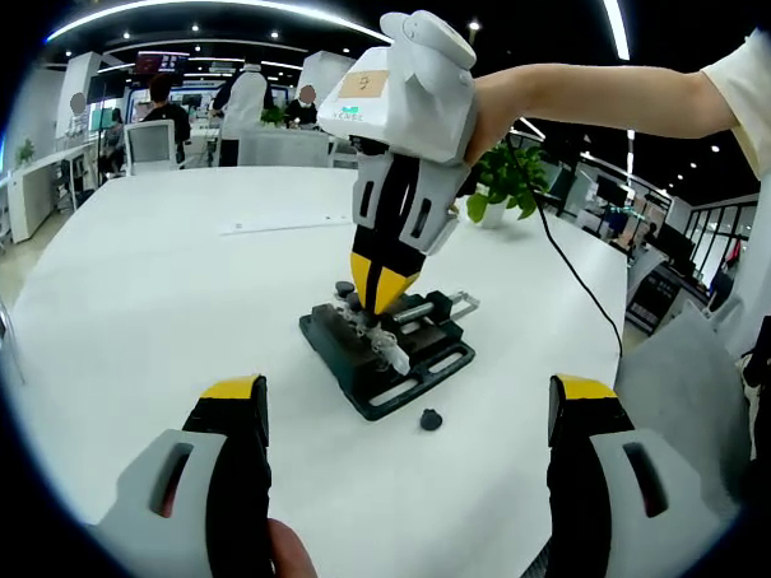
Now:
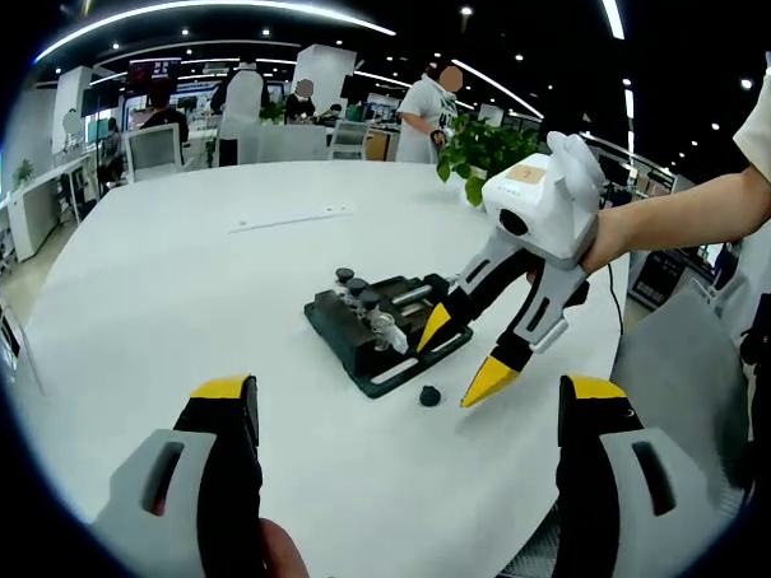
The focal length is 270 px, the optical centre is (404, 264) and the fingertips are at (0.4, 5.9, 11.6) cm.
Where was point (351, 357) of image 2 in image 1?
[348, 376]
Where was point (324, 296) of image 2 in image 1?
[321, 309]
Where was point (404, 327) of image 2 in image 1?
[406, 347]
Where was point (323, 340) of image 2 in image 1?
[318, 356]
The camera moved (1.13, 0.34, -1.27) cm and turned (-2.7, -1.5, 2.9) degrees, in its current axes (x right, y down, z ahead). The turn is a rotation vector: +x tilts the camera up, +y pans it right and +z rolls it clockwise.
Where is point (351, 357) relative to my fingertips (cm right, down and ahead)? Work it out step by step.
Match in image 1: (348, 376)
Lens distortion: small
Corrected for the turn = (348, 376) rotated by (2.7, 1.5, -2.9) degrees = (362, 363)
Parallax in x = 362 − 351 = 11 px
Pixels from centre = 362 − 404 = -42 px
Depth = (focal length × move right − pixels from centre × move ahead) / parallax = (270 × 1.13 − (-42) × (-1.27)) / 11 = (305.1 − 53.34) / 11 = 251.76 / 11 = 22.9 cm
Right of the camera ≈ -4.8 cm
Down from the camera ≈ 8.4 cm
Offset = (right, down, depth) − fingertips = (-4.8, 8.4, 22.9) − (0.4, 5.9, 11.6) = (-5.2, 2.5, 11.3) cm
Between the fingers? no
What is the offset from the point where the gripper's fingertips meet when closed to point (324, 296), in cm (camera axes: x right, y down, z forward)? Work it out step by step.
Match in image 1: (321, 309)
Lens distortion: small
Corrected for the turn = (321, 309) rotated by (2.7, 1.5, -2.9) degrees = (331, 300)
Parallax in x = 331 − 324 = 7 px, too small to triangulate
Estimated depth ≈ 25.9 cm
Right of the camera ≈ -8.0 cm
Down from the camera ≈ 3.2 cm
Offset = (right, down, depth) − fingertips = (-8.0, 3.2, 25.9) − (0.4, 5.9, 11.6) = (-8.4, -2.7, 14.3) cm
Between the fingers? no
